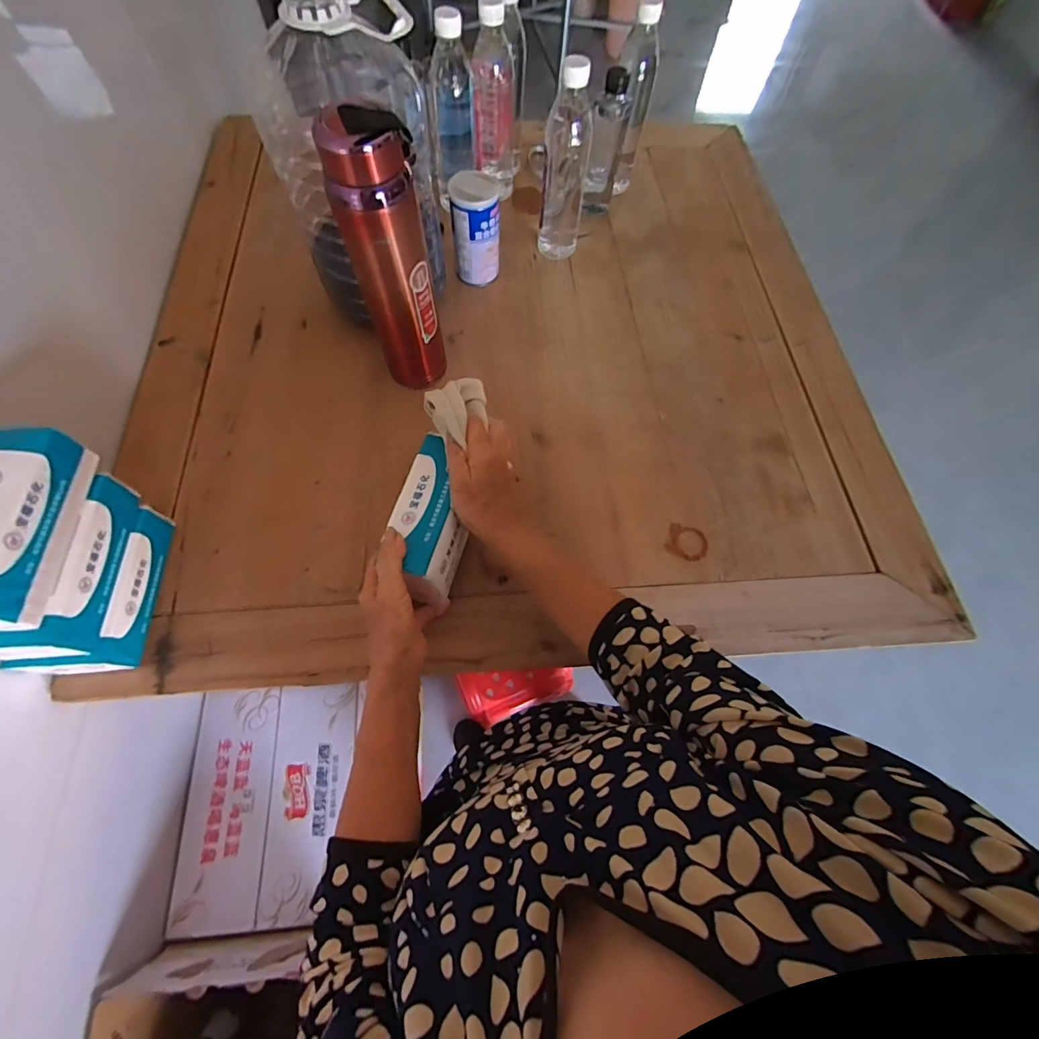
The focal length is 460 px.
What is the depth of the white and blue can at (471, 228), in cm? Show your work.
Edge pixels: (473, 170), (477, 287)
Actual size: about 16.4 cm
Size in pixels = sqrt((477 - 473)^2 + (287 - 170)^2) = 117 px
Depth = focal length * actual size / size in pixels = 460 * 16.4 / 117 = 64.5 cm
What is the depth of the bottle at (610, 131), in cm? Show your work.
Edge pixels: (618, 65), (592, 213)
Actual size: about 22.7 cm
Size in pixels = sqrt((618 - 592)^2 + (213 - 65)^2) = 150 px
Depth = focal length * actual size / size in pixels = 460 * 22.7 / 150 = 69.6 cm
